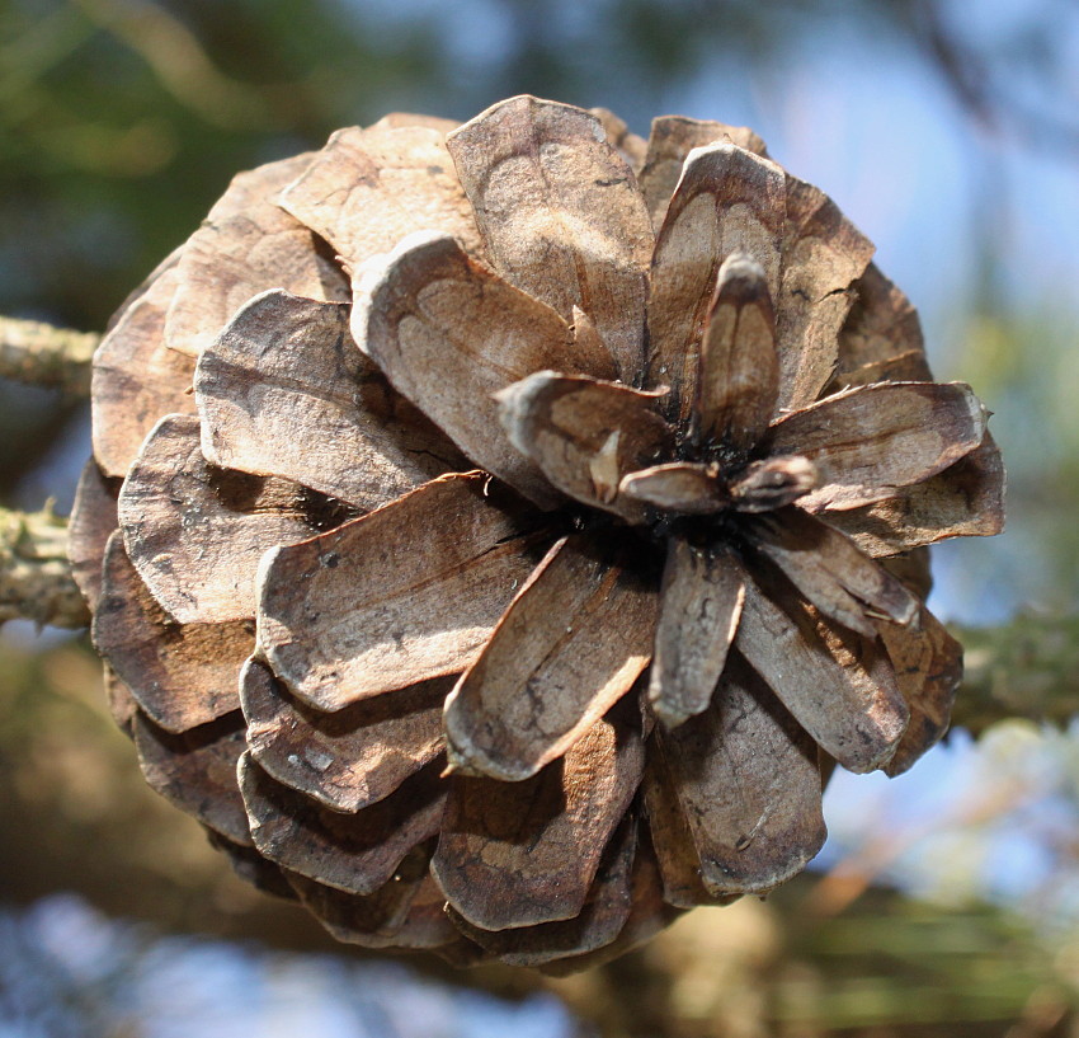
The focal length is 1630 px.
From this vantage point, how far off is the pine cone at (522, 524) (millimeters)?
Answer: 98 millimeters
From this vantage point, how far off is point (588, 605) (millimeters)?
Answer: 95 millimeters
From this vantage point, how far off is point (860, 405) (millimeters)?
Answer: 96 millimeters
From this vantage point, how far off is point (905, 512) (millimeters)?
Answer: 101 millimeters
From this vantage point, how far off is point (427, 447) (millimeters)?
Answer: 99 millimeters
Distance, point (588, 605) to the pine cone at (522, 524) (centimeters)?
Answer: 0.7 centimeters
